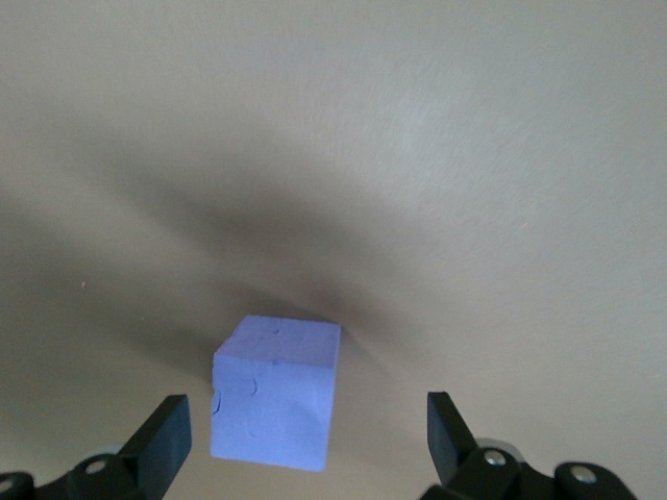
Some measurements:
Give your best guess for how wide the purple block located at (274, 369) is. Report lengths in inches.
2.3 in or so.

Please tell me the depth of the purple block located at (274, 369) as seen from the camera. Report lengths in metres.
It's about 0.194 m away.

